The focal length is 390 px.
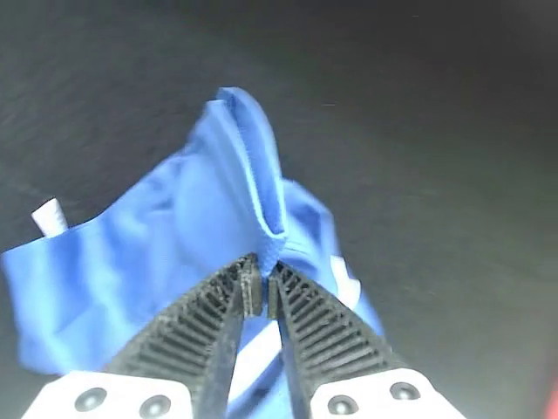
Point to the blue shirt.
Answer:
(157,254)

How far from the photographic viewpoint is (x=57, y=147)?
26.1 centimetres

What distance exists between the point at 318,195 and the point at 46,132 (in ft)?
0.604

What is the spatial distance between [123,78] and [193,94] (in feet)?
0.155

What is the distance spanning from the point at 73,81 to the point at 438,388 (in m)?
0.315

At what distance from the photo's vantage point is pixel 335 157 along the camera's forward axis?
0.265 metres

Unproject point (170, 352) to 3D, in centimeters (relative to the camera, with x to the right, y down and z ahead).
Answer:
(-2.3, 3.3, 8.8)

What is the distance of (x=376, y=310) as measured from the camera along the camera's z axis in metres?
0.262

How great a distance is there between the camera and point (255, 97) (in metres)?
0.266

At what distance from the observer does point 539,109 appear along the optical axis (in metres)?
0.271

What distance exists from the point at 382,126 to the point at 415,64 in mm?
48

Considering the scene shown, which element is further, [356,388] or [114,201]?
[114,201]

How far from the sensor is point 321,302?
0.107 m

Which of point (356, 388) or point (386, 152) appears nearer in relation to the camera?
point (356, 388)

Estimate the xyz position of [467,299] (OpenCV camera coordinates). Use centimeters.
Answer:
(12.8, 6.4, 26.4)

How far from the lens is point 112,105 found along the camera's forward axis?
26.3cm

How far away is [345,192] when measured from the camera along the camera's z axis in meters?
0.264
